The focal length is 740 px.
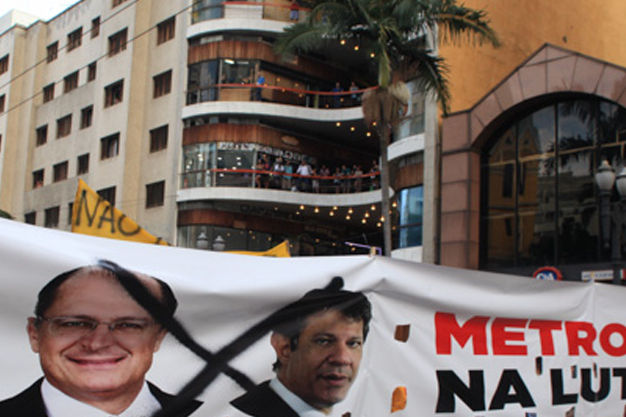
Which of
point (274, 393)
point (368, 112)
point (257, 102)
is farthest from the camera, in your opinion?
point (257, 102)

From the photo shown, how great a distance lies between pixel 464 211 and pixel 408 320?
2097cm

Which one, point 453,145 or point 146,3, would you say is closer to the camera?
point 453,145

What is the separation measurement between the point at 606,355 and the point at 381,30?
50.8 feet

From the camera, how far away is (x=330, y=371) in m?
3.54

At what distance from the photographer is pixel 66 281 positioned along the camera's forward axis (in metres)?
2.66

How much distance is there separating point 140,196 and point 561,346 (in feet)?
109

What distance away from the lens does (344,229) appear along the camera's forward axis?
37.1m

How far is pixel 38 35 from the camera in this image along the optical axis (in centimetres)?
4703

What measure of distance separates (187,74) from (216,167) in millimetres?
5190

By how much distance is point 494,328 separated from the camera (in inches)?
177

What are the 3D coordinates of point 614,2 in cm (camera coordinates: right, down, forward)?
(1398, -952, 3654)

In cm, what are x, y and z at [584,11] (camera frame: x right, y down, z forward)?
(1203, -873, 3475)

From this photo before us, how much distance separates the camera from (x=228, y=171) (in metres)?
33.3

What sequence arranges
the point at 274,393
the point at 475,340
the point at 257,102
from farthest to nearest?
the point at 257,102 > the point at 475,340 > the point at 274,393

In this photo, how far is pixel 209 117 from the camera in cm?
3452

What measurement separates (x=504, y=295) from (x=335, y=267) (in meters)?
1.44

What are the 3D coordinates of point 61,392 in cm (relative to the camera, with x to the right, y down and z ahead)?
(-92, 68, 260)

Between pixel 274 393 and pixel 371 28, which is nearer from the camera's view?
pixel 274 393

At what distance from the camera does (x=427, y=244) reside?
25.3m

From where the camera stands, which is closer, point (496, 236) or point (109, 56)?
point (496, 236)

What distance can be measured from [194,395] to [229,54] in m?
32.7

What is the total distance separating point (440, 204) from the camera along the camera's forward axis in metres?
25.4
